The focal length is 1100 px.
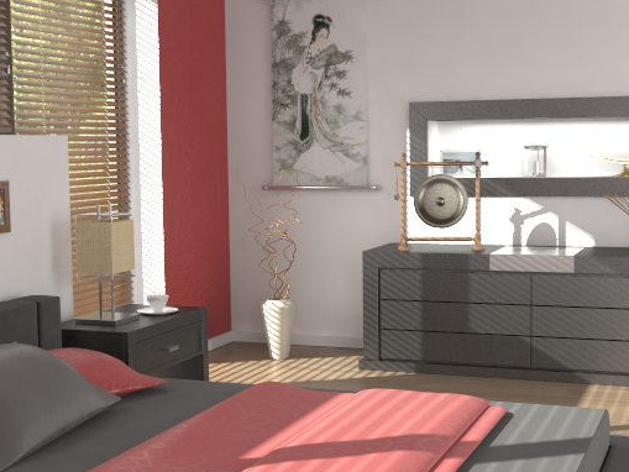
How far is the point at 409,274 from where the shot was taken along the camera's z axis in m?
5.47

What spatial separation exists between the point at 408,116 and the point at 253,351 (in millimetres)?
1557

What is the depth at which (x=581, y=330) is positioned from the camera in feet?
17.0

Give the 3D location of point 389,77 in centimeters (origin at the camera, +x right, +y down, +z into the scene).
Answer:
(41, -87, 600)

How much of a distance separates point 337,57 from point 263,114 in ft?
1.81

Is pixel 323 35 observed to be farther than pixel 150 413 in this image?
Yes

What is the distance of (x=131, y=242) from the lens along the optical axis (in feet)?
15.1

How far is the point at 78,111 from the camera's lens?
17.1ft

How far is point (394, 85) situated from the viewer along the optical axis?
5.99 m

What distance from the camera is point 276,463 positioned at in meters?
2.70

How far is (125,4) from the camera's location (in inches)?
222

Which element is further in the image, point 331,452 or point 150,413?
point 150,413

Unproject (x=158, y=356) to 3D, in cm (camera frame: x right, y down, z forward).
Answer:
(-65, 50, 454)

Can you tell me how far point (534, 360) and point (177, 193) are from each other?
2.04m

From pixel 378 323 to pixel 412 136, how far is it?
1.08m

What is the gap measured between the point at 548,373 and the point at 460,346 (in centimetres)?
44

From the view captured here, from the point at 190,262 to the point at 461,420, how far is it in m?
3.06

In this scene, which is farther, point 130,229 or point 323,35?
point 323,35

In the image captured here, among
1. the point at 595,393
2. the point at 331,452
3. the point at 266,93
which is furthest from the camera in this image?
the point at 266,93

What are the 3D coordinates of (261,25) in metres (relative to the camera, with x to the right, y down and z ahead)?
(-0.30, -1.20, 6.25)

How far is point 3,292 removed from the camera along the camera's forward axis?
14.0ft

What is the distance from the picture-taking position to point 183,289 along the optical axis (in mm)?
5892

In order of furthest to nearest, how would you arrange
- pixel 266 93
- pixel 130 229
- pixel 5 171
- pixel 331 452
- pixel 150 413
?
pixel 266 93
pixel 130 229
pixel 5 171
pixel 150 413
pixel 331 452
